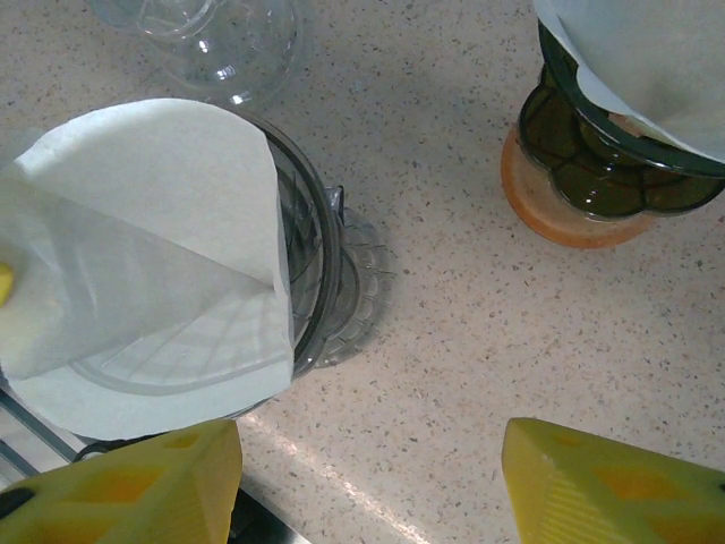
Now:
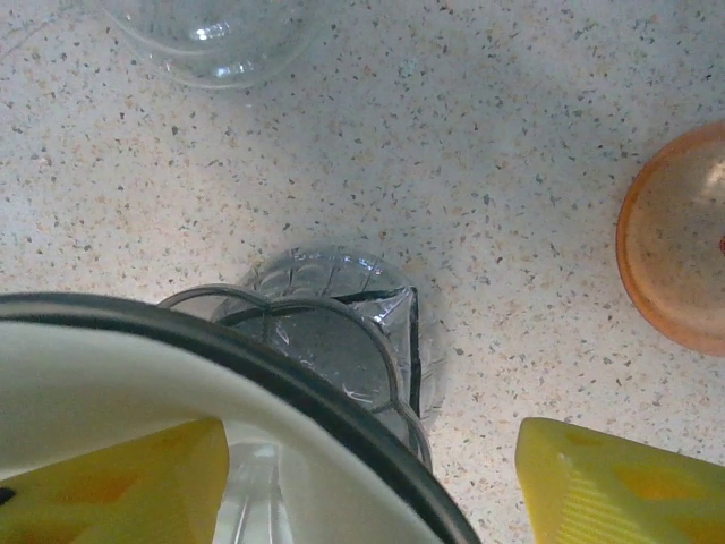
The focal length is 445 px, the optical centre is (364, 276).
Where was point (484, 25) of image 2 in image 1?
[402, 55]
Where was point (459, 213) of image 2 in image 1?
[397, 175]
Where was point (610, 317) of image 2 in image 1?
[512, 236]
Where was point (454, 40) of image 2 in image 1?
[384, 67]
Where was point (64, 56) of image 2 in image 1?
hidden
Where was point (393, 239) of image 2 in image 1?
[353, 198]
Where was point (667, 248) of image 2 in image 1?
[545, 182]
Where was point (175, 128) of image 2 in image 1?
hidden
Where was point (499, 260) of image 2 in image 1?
[427, 204]
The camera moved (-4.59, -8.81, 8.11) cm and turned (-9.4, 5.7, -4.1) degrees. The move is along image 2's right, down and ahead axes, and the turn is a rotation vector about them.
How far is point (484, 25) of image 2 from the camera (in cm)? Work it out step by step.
Same point in image 1: (402, 55)
Lens distortion: small
Without the rotation = (402, 55) rotated by (9.4, -5.7, 4.1) degrees = (379, -41)
Parallax in x = 379 - 484 = -105 px
Pixels from centre = 379 - 364 = 15 px
Depth = (focal length · move right - pixels from centre · move ahead) / parallax = (445 · (-4.59) - 15 · 8.11) / (-105) = (-2042.55 - 121.65) / (-105) = -2164.2 / (-105) = 20.6 cm
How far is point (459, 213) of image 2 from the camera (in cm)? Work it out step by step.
Same point in image 1: (397, 175)
Lens distortion: small
Without the rotation = (397, 175) rotated by (9.4, -5.7, 4.1) degrees = (363, 96)
Parallax in y = 96 - 213 = -117 px
Pixels from centre = 96 - 276 = -180 px
Depth = (focal length · move down - pixels from centre · move ahead) / parallax = (445 · (-8.81) - (-180) · 8.11) / (-117) = (-3920.45 - (-1459.8)) / (-117) = -2460.65 / (-117) = 21.0 cm
